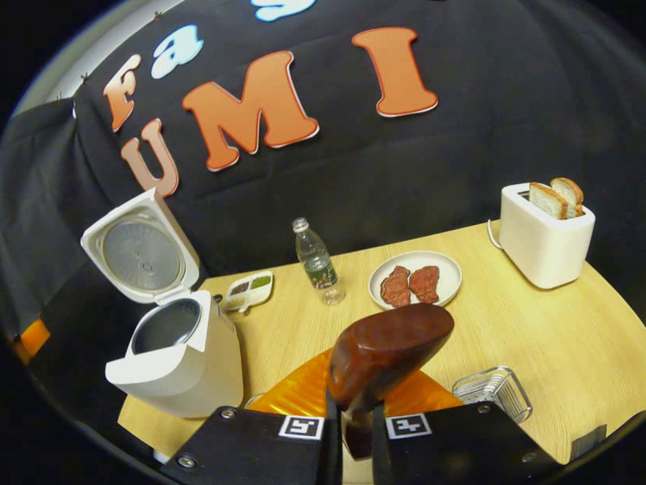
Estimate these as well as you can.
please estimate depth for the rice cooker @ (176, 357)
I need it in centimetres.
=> approx. 25.2 cm
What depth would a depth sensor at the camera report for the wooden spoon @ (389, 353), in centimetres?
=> approx. 6.3 cm
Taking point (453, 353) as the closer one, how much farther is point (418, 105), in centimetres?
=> approx. 18.3 cm
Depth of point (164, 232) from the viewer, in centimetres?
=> approx. 39.9 cm
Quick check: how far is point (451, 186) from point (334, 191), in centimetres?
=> approx. 31.7 cm
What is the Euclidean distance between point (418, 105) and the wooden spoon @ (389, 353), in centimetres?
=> approx. 63.5 cm
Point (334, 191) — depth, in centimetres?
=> approx. 66.2 cm
